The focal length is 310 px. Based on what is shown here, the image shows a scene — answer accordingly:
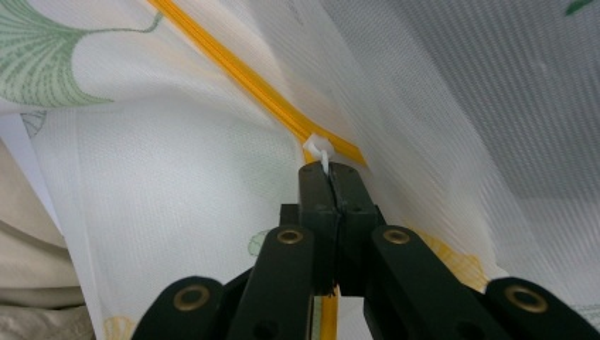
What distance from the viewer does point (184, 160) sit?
0.150 m

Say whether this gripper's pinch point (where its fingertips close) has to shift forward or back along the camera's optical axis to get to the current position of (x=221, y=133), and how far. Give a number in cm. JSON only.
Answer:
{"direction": "forward", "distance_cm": 3.4}

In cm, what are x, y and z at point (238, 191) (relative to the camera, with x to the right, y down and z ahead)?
(-3.0, 1.1, 15.1)

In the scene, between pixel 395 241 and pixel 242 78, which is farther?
pixel 242 78

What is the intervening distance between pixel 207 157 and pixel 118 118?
0.048m

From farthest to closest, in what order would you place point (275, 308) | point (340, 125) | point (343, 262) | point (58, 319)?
point (58, 319), point (340, 125), point (343, 262), point (275, 308)

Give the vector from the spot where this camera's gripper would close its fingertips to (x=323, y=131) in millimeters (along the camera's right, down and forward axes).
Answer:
(1, -23, 21)

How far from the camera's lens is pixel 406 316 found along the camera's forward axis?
0.052 metres

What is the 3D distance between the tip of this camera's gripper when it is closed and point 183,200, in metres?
0.078

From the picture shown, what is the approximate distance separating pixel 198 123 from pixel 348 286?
10.4 cm

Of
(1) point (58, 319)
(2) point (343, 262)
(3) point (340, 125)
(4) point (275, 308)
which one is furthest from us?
(1) point (58, 319)

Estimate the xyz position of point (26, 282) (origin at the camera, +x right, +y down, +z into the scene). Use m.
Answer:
(-0.173, 0.071, 0.193)

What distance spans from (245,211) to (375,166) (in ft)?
0.218

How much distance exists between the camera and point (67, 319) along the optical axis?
19.4cm

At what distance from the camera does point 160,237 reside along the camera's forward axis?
153mm

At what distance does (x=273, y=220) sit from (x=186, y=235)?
4.6 centimetres

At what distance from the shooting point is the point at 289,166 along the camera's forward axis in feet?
0.458

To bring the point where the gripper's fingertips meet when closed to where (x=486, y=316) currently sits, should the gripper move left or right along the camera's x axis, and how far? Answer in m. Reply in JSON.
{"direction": "right", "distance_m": 0.020}

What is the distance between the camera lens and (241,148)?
0.147 m

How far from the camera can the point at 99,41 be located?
0.139 m

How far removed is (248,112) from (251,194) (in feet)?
0.128

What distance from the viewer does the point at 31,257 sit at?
0.194 metres

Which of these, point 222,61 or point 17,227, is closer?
point 222,61

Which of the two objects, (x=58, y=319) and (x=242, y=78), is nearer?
(x=242, y=78)

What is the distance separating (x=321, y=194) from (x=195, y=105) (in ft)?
0.289

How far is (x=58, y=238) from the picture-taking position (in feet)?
0.652

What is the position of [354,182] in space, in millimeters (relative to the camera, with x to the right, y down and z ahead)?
(16, 4, 91)
